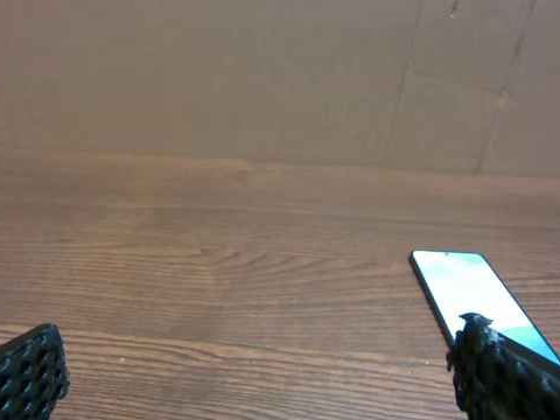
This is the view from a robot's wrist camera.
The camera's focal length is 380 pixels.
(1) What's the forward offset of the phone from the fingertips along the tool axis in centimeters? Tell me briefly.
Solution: Roughly 21.7 cm ahead of the tips.
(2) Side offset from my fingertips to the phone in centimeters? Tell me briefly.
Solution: For the phone: 20.3 cm right.
